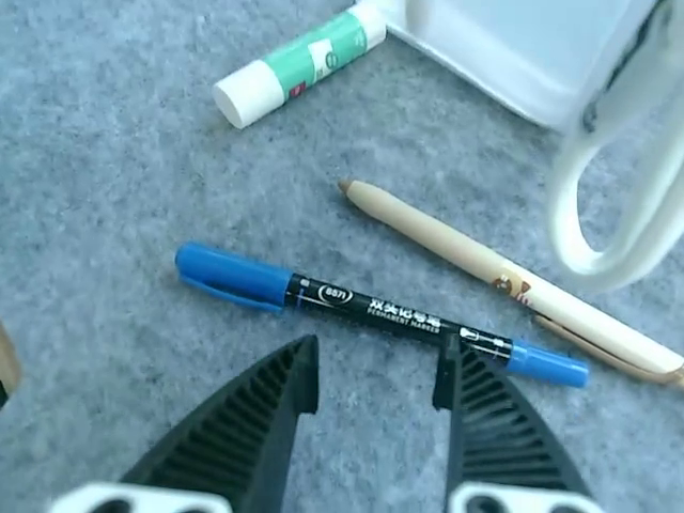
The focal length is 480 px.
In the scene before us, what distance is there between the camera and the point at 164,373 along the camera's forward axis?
0.15 m

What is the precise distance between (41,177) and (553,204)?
0.18 m

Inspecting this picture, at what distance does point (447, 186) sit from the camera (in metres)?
0.19

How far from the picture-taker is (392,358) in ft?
0.53

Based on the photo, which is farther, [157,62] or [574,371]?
[157,62]

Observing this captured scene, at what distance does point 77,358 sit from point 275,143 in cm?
10.7

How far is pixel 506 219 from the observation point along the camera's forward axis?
18.7 cm

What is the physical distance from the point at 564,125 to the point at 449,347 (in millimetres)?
137

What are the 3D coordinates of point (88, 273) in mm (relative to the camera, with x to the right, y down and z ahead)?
(-93, 6, 169)

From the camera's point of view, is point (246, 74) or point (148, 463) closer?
point (148, 463)

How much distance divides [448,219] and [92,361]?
0.437ft

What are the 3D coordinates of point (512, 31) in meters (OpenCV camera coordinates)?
(0.078, -0.111, 0.239)

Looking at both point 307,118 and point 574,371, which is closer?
point 574,371

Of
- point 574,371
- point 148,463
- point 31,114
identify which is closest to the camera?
point 148,463

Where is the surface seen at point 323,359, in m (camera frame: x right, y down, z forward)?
(-0.010, 0.034, 0.159)

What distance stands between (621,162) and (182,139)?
18.3cm

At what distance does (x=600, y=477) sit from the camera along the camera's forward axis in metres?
0.15

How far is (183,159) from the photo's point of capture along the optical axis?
0.632 feet

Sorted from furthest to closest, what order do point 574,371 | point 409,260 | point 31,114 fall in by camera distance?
point 31,114, point 409,260, point 574,371

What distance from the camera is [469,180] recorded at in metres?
0.20

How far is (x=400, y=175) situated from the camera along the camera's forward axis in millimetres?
195

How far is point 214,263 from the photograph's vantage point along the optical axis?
0.16 metres

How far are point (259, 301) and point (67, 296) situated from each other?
0.214 ft
